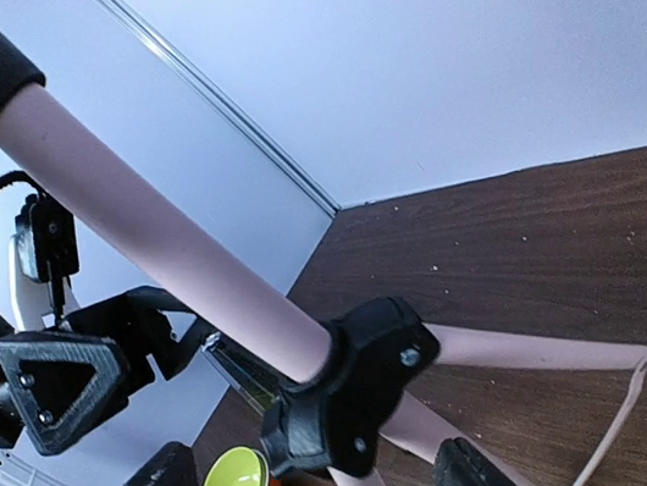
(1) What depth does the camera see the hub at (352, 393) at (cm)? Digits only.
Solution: 11.5
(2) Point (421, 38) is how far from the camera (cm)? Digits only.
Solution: 49.9
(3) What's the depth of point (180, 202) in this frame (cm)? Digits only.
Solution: 79.4
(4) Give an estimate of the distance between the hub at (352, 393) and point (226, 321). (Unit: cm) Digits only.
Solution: 4.2
